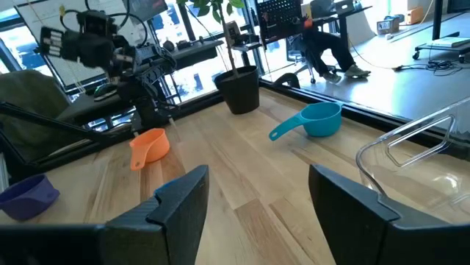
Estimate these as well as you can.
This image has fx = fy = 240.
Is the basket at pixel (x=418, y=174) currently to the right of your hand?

yes

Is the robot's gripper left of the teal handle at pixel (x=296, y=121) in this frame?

yes

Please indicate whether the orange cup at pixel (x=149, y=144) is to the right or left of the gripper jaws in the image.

left

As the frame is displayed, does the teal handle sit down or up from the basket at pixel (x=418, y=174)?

up

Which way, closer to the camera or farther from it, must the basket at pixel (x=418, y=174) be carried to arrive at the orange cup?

farther

